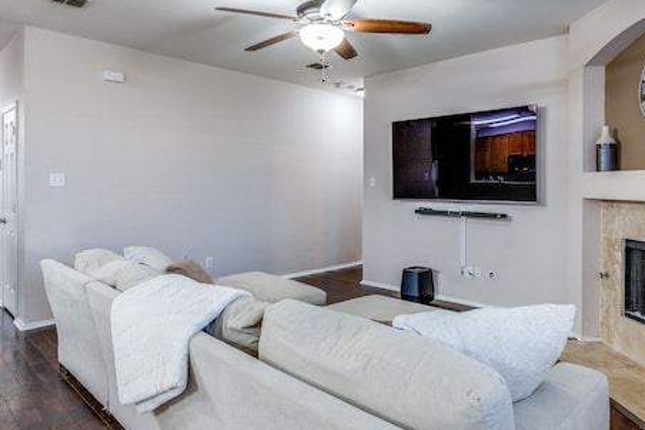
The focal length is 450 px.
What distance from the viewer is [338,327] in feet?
4.53

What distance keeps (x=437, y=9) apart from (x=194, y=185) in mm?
3012

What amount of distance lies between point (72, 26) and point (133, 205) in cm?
166

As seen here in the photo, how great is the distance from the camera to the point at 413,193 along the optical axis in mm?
4982

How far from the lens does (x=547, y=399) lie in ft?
4.64

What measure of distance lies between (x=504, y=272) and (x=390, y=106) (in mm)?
2208

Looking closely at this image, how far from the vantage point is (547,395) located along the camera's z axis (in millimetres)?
1439

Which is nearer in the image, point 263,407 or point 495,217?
point 263,407

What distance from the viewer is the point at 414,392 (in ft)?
3.63

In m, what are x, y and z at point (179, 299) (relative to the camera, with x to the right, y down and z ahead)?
(-0.57, 0.33, 1.82)

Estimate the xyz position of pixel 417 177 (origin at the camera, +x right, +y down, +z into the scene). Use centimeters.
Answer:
(103, -41, 492)

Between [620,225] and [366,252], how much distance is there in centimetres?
274

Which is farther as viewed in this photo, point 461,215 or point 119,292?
point 461,215

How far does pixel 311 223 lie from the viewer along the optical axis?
6122 millimetres

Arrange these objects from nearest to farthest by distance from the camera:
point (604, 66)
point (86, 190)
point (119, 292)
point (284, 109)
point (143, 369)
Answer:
1. point (143, 369)
2. point (119, 292)
3. point (604, 66)
4. point (86, 190)
5. point (284, 109)

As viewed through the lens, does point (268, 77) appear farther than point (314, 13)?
Yes

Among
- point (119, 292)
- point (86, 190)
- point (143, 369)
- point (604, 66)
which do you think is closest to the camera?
point (143, 369)

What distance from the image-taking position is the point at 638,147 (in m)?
3.13

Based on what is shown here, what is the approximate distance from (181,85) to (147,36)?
826 millimetres

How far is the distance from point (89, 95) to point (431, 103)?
3.39 meters

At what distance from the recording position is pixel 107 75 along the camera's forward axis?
4127mm

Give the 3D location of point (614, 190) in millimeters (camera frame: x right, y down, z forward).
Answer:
(2088, -180, 3263)

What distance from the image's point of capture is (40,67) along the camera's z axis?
3749mm
